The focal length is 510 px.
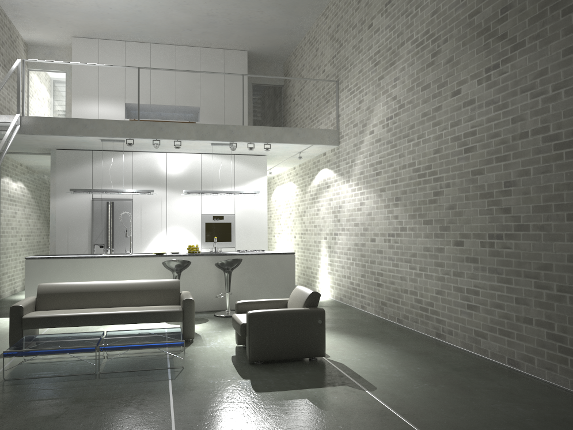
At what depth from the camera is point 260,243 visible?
10.9m

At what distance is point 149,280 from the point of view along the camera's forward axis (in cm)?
693

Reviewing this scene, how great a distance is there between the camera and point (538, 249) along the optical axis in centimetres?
467

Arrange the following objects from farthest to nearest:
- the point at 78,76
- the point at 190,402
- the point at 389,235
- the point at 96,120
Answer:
1. the point at 78,76
2. the point at 96,120
3. the point at 389,235
4. the point at 190,402

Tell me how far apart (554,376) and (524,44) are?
305cm

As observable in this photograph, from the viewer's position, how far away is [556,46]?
14.6 ft

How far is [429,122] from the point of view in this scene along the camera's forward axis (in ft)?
21.4

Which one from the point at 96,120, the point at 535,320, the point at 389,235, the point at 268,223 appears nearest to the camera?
the point at 535,320

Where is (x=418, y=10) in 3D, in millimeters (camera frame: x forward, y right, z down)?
(6807, 1766, -2729)

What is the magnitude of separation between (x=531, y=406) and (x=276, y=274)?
549 cm

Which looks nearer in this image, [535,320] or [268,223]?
[535,320]

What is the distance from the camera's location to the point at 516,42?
16.3 ft

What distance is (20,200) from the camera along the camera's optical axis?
34.0ft

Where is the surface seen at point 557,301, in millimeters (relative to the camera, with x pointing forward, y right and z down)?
(4435, 2356, 753)

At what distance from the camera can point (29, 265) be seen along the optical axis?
26.4 ft

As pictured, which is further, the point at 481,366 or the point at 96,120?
the point at 96,120

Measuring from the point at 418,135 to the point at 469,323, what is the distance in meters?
2.54

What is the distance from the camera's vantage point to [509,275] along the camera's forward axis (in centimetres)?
505

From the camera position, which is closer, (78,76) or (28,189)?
(28,189)

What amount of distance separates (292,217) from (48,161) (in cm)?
585

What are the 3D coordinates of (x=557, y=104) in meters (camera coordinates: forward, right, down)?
(4.44, 2.36, -0.96)

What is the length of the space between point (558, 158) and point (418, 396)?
237cm

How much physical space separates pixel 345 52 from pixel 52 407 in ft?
25.2
